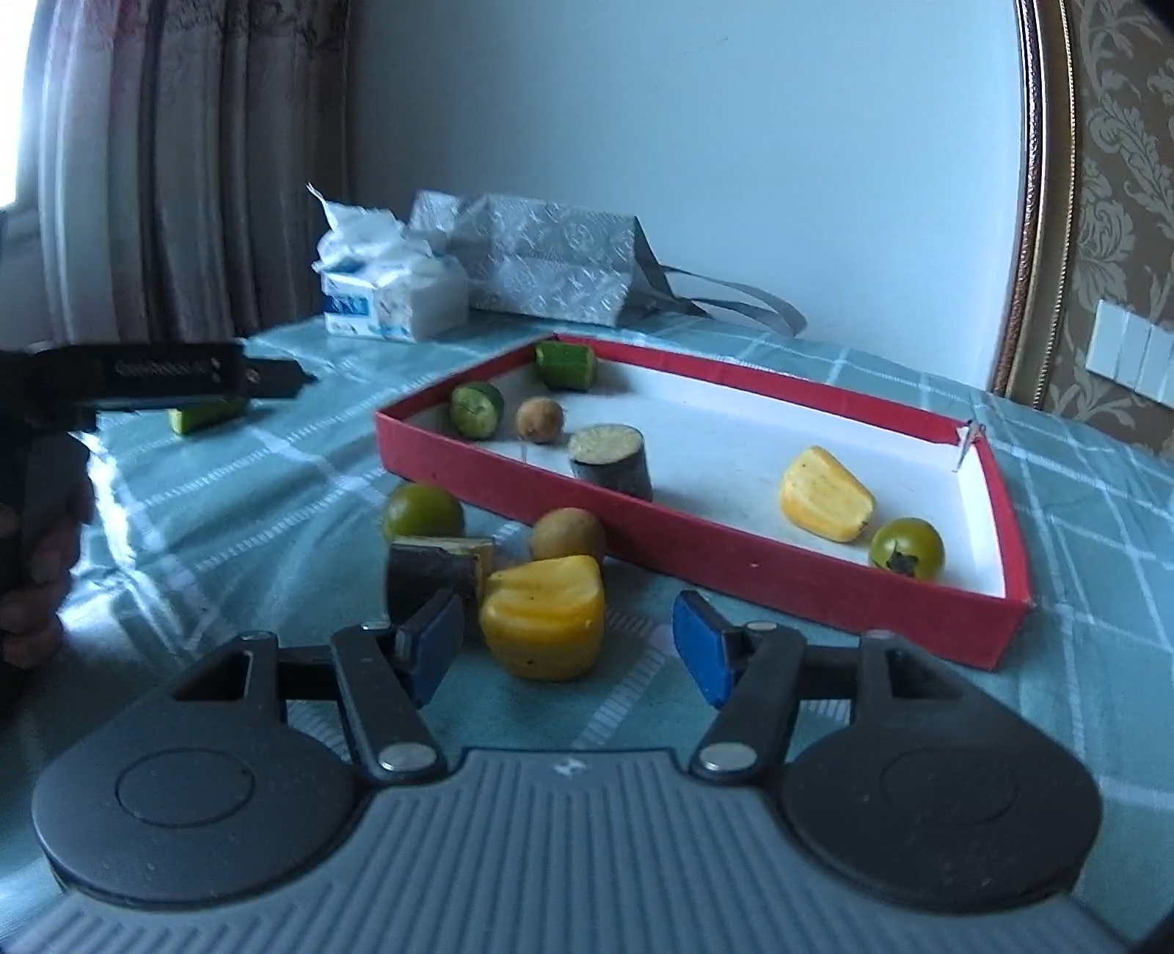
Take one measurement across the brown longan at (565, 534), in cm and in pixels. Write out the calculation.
True size ≈ 2.9 cm
Endpoints: (531, 533), (605, 536)
Size in the image = sqrt((605 - 531)^2 + (536 - 533)^2) = 74 px
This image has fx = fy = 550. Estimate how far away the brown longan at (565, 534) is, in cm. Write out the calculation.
Distance from the camera = focal length * true size / size in the image = 550 * 2.9 / 74 = 21.6 cm
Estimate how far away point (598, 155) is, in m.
0.769
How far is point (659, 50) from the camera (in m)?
0.641
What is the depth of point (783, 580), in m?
0.189
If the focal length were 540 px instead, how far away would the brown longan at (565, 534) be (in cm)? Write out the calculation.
Distance from the camera = focal length * true size / size in the image = 540 * 2.9 / 74 = 21.2 cm
